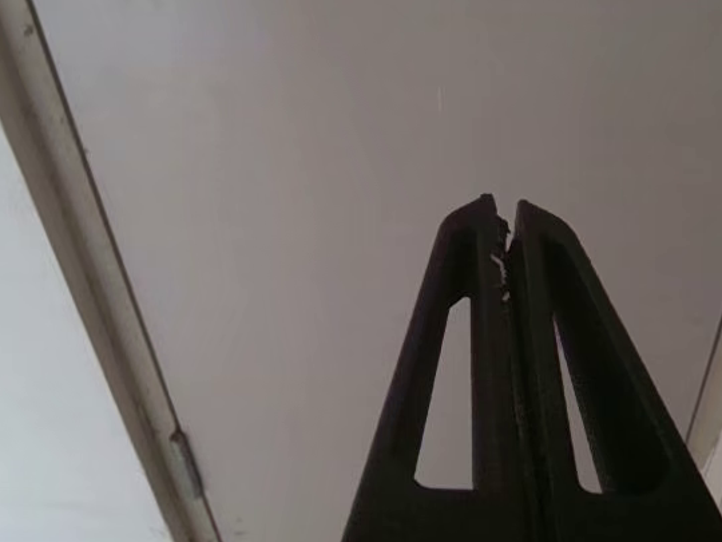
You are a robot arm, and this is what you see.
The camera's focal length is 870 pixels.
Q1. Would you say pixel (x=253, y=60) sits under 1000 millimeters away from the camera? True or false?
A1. True

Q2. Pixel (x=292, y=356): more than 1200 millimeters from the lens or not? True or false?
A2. False

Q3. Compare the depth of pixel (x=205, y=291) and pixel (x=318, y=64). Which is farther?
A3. Pixel (x=205, y=291)

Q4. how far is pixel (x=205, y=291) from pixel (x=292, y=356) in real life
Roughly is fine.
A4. Roughly 105 millimeters

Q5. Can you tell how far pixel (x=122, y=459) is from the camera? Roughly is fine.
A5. Roughly 851 millimeters

